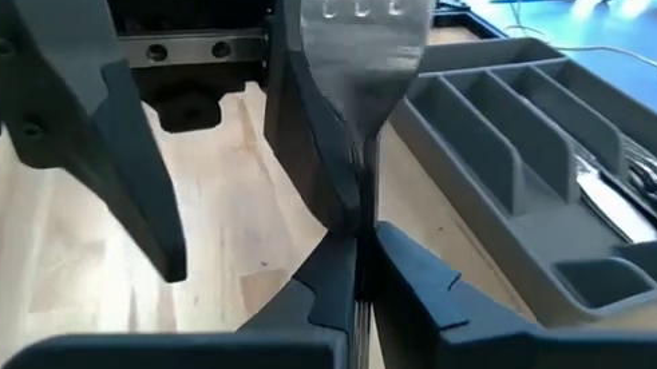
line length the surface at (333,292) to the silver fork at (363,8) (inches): 2.6
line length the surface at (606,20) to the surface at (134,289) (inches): 139.1
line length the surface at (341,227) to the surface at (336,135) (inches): 1.0
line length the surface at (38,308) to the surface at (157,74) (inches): 8.6
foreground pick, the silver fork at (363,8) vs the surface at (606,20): silver fork at (363,8)
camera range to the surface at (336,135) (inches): 4.5
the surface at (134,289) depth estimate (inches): 11.3
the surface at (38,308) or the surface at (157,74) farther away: surface at (38,308)
